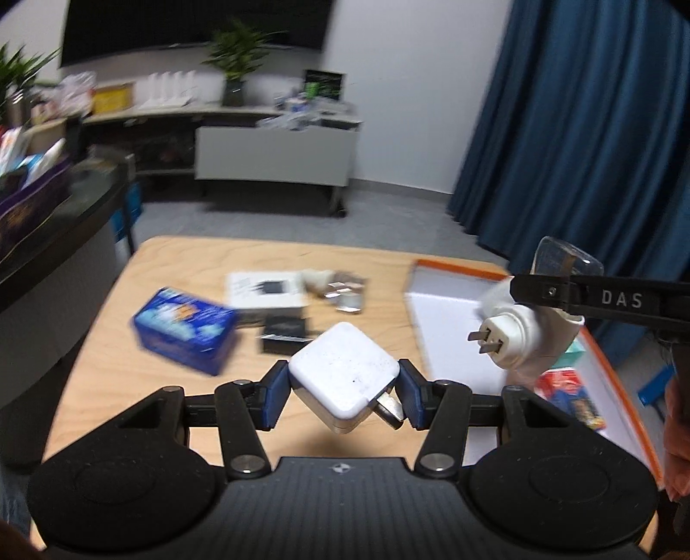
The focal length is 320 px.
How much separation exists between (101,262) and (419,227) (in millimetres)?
1402

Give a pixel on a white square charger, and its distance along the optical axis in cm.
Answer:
(342,372), 13.8 cm

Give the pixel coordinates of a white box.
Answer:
(265, 290)

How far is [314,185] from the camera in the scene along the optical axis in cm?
167.4

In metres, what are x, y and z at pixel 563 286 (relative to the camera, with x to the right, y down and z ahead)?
(0.105, -0.004, 0.130)

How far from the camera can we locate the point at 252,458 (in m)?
0.06

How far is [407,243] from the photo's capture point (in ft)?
4.59

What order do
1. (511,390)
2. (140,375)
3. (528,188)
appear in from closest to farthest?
(511,390) < (140,375) < (528,188)

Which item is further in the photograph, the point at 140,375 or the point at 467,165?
the point at 467,165

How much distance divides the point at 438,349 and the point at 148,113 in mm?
1357

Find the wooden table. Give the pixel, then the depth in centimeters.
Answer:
[144, 377], 23.4 centimeters

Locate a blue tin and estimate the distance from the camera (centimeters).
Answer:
(186, 329), 24.6 centimeters

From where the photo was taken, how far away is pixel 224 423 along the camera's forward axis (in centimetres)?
7.7

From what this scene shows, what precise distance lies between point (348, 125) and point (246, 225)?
590 millimetres

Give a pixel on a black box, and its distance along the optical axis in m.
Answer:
(284, 334), 0.283 m

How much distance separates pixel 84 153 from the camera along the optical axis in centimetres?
48.8

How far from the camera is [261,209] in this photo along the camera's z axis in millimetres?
1374

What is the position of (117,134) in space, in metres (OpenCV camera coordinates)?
(-0.966, -0.681, 0.981)

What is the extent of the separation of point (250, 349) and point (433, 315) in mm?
216

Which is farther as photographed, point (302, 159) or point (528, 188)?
point (528, 188)

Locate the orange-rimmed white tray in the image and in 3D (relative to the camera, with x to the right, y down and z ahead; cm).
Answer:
(448, 310), at (13.0, 2.0, 39.1)

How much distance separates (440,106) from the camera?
1503 millimetres

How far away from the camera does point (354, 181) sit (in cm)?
176.2
